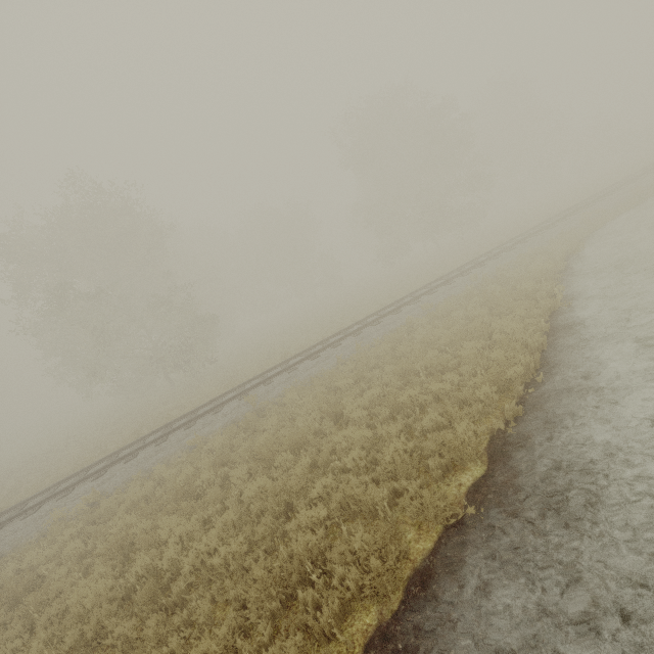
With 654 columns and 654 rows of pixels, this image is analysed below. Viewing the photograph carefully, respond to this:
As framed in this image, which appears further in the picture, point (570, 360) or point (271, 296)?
point (271, 296)

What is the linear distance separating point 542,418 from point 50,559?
507 inches

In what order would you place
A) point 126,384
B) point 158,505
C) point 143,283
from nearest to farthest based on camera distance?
1. point 158,505
2. point 143,283
3. point 126,384

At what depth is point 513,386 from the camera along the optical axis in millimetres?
7410

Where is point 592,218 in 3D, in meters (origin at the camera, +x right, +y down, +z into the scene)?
(15.43, -6.33, 19.03)

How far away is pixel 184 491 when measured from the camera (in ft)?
31.4

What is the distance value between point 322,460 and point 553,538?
445 centimetres

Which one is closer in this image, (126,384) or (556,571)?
(556,571)

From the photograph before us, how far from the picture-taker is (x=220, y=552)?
6.19 meters

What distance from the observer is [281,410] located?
38.8ft

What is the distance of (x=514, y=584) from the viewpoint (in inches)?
157

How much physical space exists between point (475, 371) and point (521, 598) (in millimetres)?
5560

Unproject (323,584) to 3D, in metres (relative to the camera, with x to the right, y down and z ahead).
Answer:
(-0.05, 3.74, 4.75)

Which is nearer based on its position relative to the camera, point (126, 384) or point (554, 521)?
point (554, 521)

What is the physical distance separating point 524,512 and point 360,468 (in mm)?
3090

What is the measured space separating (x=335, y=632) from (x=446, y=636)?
1.29m

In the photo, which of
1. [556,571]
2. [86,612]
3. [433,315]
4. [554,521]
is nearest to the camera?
[556,571]

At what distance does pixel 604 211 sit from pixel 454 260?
31.9 ft

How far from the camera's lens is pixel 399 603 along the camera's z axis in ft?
14.0

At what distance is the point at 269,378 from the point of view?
15102 millimetres
